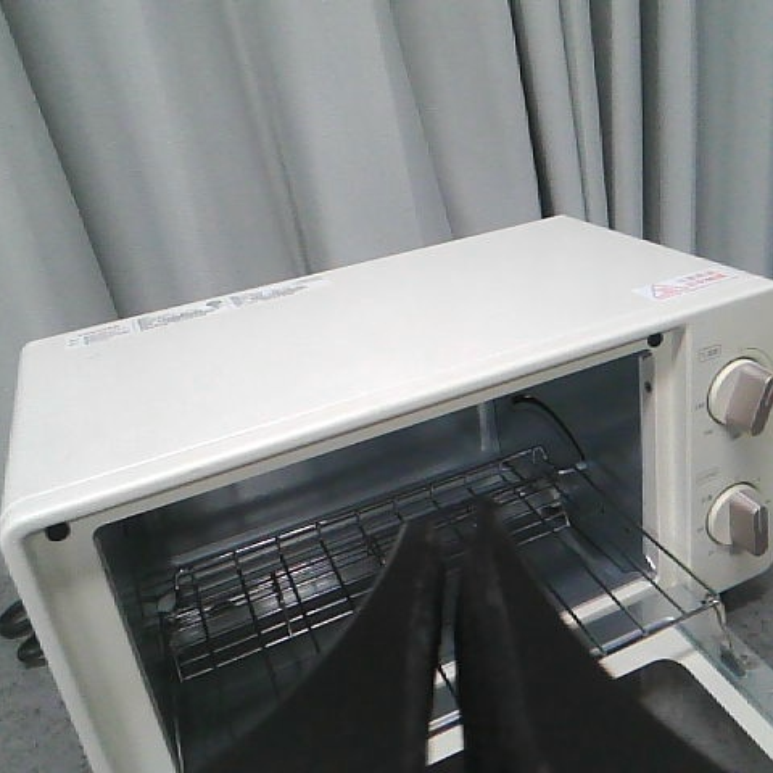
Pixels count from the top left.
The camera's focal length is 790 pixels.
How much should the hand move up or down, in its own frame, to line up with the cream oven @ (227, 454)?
down by 6.7 cm
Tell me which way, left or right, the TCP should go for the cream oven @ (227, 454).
left
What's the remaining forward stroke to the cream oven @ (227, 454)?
~16.9 cm
